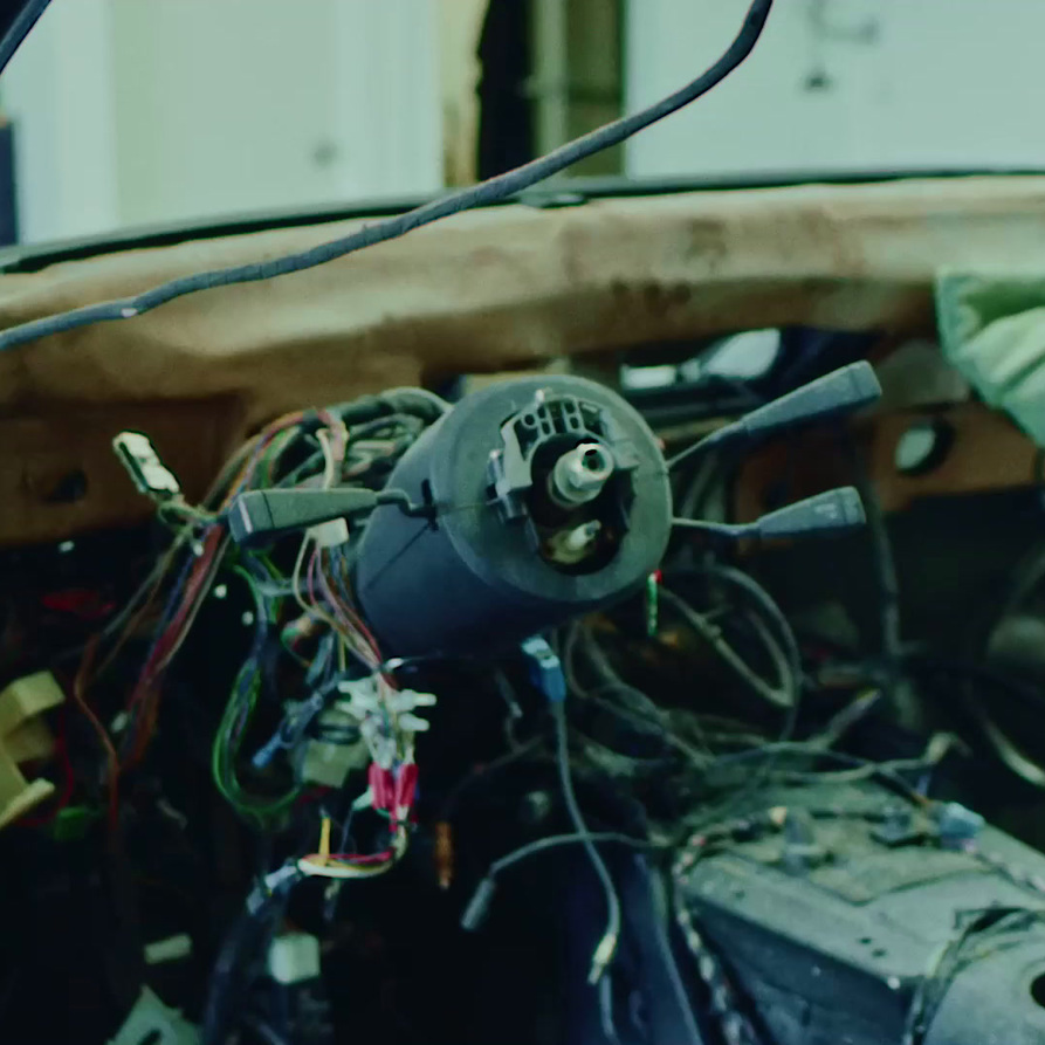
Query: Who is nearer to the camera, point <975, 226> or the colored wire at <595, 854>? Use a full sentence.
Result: Looking at point <975, 226> and the colored wire at <595, 854>, the camera sits closer to the colored wire at <595, 854>.
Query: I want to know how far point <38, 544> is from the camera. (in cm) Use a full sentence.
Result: The estimated depth of point <38, 544> from the camera is 159 centimetres.
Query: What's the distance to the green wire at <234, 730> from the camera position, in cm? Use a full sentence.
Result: From the lens, the green wire at <234, 730> is about 155 centimetres away.
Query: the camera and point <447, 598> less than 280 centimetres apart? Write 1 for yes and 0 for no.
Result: 1
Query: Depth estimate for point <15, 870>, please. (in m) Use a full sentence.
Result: Point <15, 870> appears at a camera distance of 1.65 metres.
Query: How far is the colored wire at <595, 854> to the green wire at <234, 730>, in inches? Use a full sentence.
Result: The distance of the colored wire at <595, 854> from the green wire at <234, 730> is about 9 inches.
